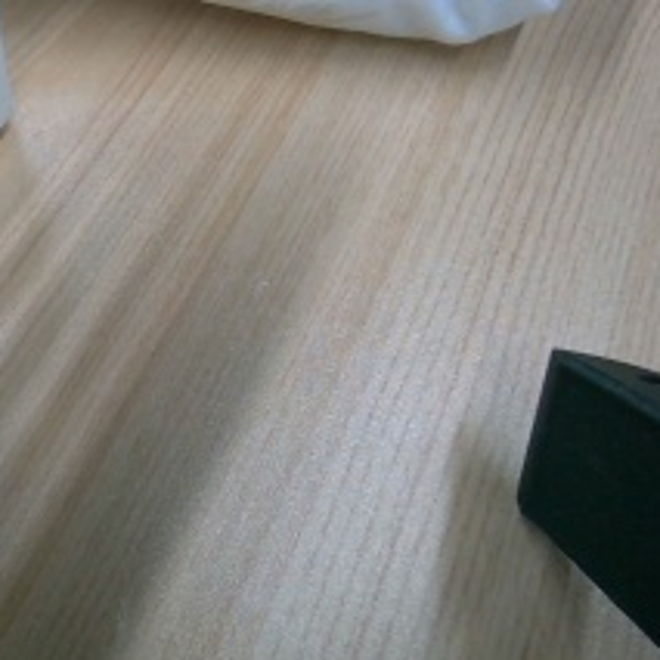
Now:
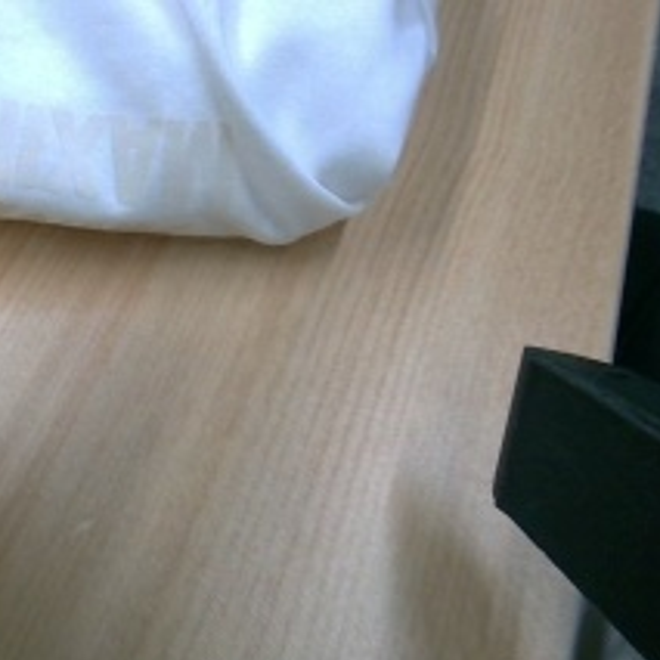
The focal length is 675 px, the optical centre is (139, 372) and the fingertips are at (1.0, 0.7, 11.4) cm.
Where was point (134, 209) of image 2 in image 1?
out of view
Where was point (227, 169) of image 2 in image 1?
out of view
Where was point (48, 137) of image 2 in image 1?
out of view
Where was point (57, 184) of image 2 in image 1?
out of view
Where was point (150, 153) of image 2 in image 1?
out of view
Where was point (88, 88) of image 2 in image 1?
out of view
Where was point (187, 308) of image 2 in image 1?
[358, 103]
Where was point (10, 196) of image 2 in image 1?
out of view
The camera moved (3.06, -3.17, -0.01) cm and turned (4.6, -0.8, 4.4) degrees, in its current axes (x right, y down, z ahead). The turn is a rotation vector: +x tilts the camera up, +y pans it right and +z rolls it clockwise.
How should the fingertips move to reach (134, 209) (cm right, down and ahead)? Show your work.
Match in image 1: out of view, so can't triangulate
Depth ≈ 12.6 cm
Right of the camera = (x - centre x) * depth / focal length = (134 - 139) * 12.6 / 675 = -0.1 cm
Down from the camera = (y - centre y) * depth / focal length = (209 - 372) * 12.6 / 675 = -3.0 cm
Offset = (right, down, depth) - fingertips = (-0.1, -3.0, 12.6) - (1.0, 0.7, 11.4) = (-1.1, -3.7, 1.2) cm
Between the fingers? no
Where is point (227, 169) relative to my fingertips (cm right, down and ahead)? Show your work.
Match in image 1: out of view, so can't triangulate
Depth ≈ 11.9 cm
Right of the camera = (x - centre x) * depth / focal length = (227 - 139) * 11.9 / 675 = 1.6 cm
Down from the camera = (y - centre y) * depth / focal length = (169 - 372) * 11.9 / 675 = -3.6 cm
Offset = (right, down, depth) - fingertips = (1.6, -3.6, 11.9) - (1.0, 0.7, 11.4) = (0.6, -4.3, 0.5) cm
Between the fingers? no
